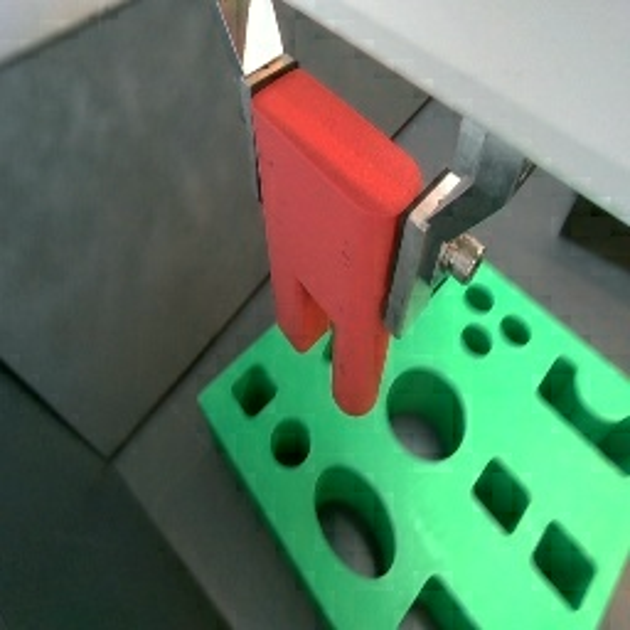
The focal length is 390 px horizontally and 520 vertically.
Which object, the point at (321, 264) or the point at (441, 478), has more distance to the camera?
The more distant is the point at (441, 478).

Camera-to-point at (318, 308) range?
It's about 7.6 in away.

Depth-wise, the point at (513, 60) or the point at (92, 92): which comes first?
Closer: the point at (513, 60)

